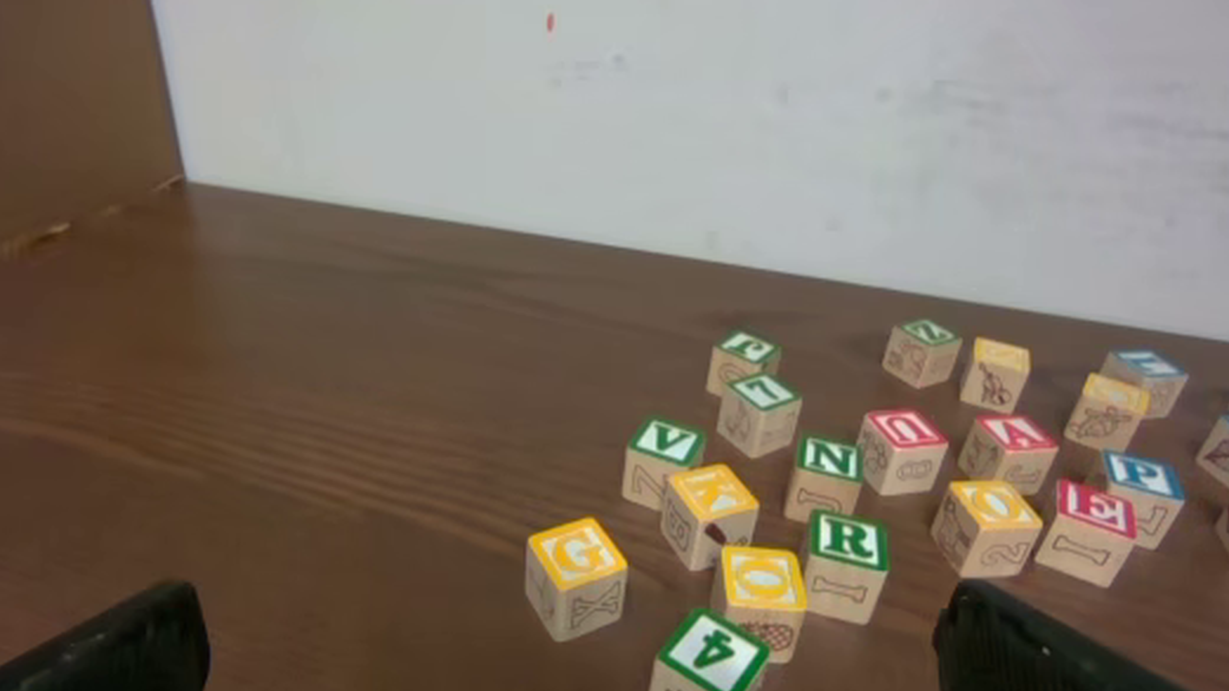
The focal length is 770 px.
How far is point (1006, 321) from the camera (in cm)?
55.5
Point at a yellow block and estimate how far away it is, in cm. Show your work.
Pixel: (574, 550)
Endpoints: (543, 564), (608, 542)
Apparent span = √((608 − 543)² + (564 − 542)²) = 69 px
Real span ≈ 2.7 cm
Distance = focal length × real span ÷ apparent span = 770 × 2.7 ÷ 69 = 30.1 cm
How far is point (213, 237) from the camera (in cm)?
61.0
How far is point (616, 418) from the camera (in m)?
0.424
